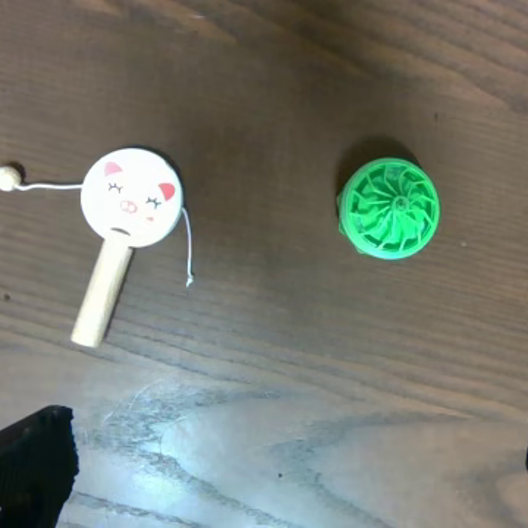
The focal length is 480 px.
**Question:** how far left or right do the fingers have to go to be in line with the pale bare-wood handle
**Answer:** Left 9.1cm

**Question:** How far must the jaws travel forward to reach the level of the pale bare-wood handle?
**Answer:** 14.5cm

